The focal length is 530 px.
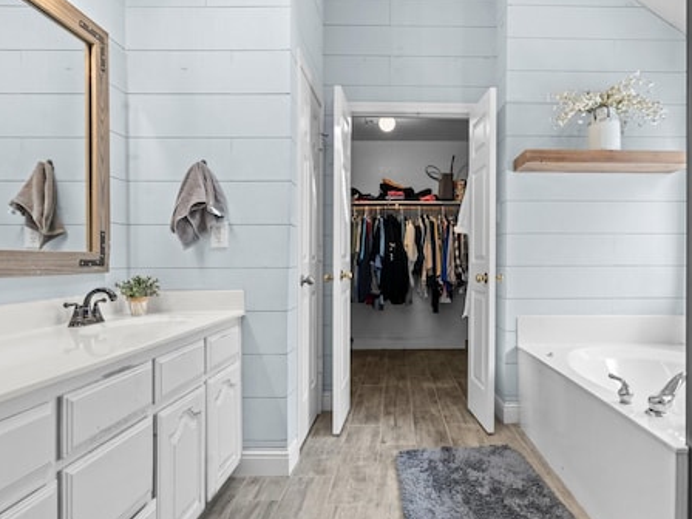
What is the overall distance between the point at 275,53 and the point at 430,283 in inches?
135

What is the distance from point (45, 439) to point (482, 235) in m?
2.64

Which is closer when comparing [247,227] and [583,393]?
[583,393]

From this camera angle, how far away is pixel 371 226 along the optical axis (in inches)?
218

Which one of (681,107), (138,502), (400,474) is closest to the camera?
(138,502)

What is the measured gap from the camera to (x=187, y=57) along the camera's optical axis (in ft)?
8.50

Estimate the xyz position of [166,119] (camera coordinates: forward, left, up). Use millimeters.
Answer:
(2582, 821, 645)

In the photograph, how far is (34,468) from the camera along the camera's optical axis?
111cm

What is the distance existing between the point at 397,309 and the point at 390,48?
3.29 m

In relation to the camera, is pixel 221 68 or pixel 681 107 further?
pixel 681 107

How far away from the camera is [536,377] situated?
2793 millimetres

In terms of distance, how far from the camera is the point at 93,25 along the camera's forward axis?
2.32 m

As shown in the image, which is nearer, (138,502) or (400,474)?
(138,502)

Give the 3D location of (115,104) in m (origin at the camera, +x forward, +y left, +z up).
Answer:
(2.49, 1.01, 0.68)

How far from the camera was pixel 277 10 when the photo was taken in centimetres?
255

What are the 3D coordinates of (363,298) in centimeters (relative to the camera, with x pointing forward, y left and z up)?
(544, -20, -41)

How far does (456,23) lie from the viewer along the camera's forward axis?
355cm

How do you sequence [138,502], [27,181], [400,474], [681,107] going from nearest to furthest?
[138,502] < [27,181] < [400,474] < [681,107]

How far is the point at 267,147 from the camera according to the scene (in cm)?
255

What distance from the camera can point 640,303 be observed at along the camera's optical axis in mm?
3151

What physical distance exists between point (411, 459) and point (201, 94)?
203cm

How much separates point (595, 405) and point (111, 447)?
1.67 metres

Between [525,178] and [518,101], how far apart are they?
1.60ft
